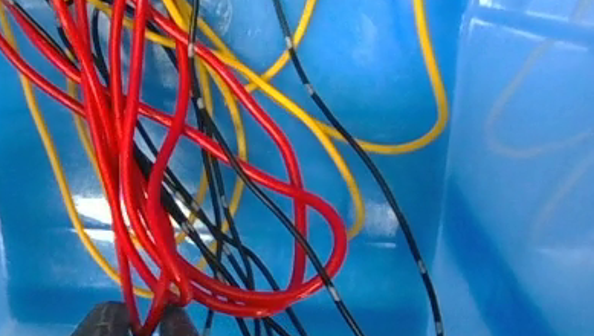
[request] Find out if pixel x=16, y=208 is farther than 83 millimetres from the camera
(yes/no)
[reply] Yes.
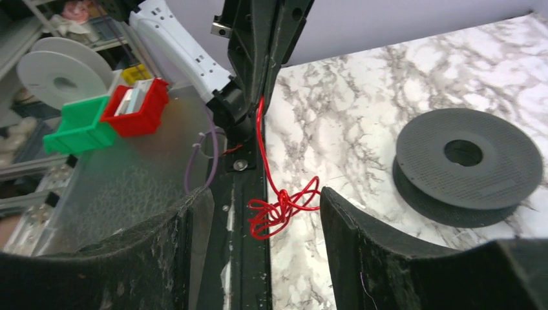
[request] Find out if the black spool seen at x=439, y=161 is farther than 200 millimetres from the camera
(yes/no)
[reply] Yes.
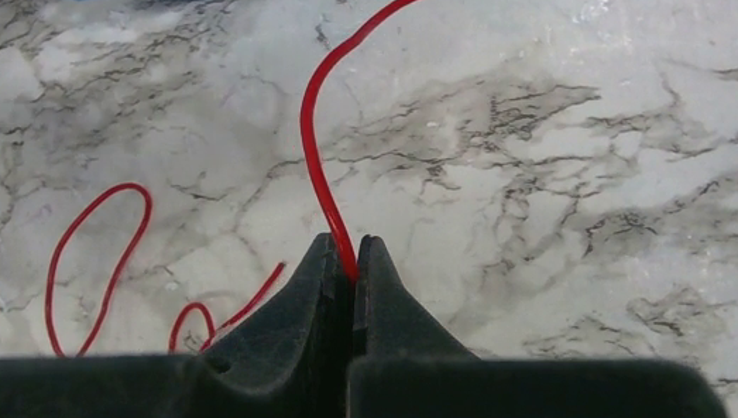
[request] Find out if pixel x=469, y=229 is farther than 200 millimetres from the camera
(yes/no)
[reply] Yes.
